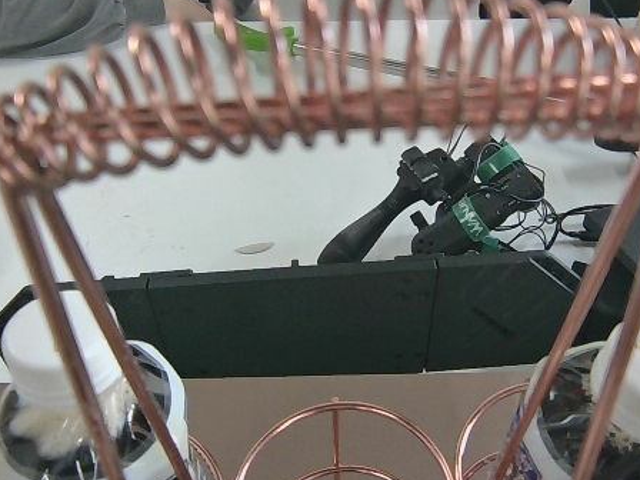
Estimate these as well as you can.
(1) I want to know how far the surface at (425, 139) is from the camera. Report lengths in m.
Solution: Roughly 0.769 m.
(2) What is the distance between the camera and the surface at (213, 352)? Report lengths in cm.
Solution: About 46.4 cm.
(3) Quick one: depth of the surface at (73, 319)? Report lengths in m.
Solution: Approximately 0.191 m.
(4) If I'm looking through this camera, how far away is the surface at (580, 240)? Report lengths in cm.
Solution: Its depth is about 63.2 cm.
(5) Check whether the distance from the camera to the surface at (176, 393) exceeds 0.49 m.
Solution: no
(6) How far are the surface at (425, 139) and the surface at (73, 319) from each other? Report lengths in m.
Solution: My estimate is 0.625 m.
